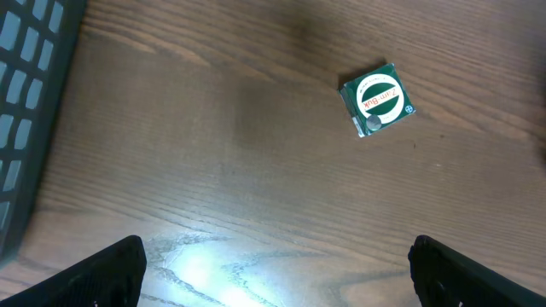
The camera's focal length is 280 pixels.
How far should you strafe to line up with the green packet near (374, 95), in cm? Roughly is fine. right 11
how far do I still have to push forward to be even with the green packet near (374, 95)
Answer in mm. 233
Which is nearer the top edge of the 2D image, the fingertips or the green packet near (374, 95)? the green packet near (374, 95)
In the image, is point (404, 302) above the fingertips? no
